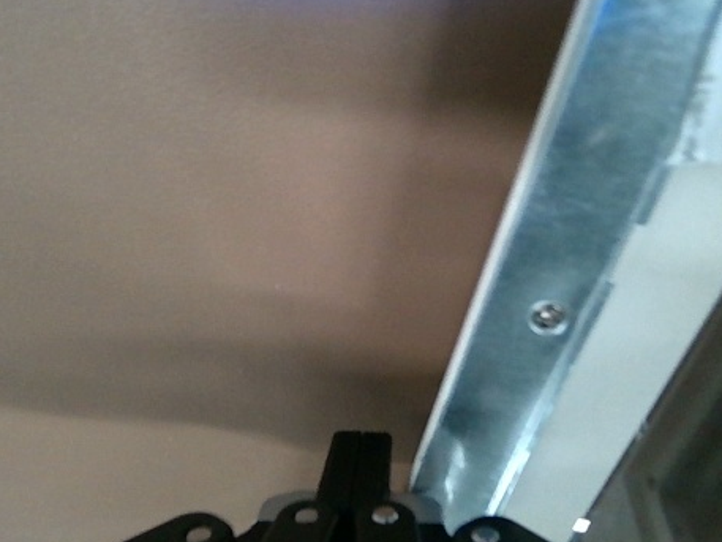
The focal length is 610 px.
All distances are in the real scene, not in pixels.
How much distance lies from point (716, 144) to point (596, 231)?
2.1cm

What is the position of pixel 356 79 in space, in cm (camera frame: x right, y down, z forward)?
(-0.1, -3.8, 11.9)

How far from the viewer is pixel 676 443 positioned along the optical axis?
166mm

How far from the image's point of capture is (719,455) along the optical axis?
0.167 metres

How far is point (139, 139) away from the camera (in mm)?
128

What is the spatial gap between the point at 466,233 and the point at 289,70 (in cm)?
5.1

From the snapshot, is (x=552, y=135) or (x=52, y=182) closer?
(x=552, y=135)

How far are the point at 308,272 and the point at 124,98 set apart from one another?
0.175 feet

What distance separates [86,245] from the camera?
14.3cm

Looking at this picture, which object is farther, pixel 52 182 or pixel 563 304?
pixel 52 182

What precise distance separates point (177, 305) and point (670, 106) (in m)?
0.116

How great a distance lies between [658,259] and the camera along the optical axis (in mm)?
101

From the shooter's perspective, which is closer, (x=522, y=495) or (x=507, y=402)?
(x=507, y=402)

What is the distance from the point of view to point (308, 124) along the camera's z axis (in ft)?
0.407

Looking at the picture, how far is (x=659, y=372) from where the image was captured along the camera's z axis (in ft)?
0.382

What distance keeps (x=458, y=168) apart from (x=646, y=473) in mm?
112

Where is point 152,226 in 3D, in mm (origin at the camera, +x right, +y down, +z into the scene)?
(-46, -10, 139)

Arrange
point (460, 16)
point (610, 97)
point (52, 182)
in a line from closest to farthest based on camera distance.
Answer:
point (610, 97)
point (460, 16)
point (52, 182)

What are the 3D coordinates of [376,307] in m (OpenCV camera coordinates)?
(0.004, 0.009, 0.148)

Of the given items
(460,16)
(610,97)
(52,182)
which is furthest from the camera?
(52,182)

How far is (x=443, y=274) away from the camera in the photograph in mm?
141

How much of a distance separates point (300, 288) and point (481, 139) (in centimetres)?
5.5

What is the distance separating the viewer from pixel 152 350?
159mm
